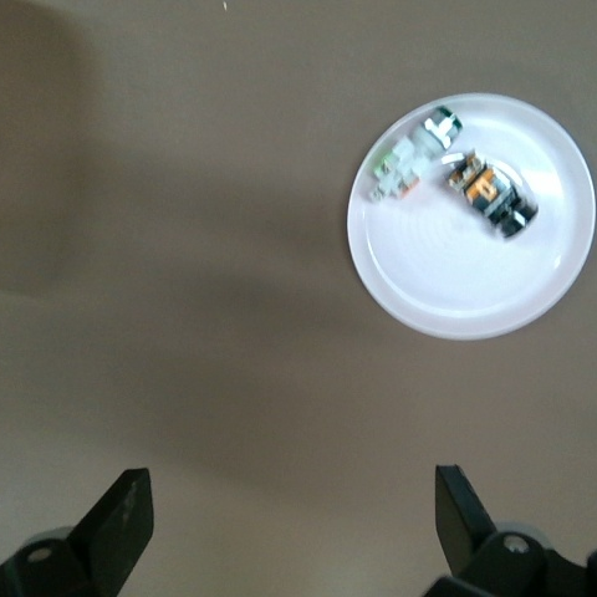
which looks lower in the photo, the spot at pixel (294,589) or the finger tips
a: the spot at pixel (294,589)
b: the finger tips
a: the spot at pixel (294,589)
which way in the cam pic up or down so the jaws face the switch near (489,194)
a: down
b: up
b: up
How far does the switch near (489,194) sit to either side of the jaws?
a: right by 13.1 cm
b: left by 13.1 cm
a: right by 13.1 cm
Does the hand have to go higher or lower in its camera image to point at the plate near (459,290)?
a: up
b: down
a: up
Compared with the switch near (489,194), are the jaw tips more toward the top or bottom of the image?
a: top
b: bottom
b: bottom
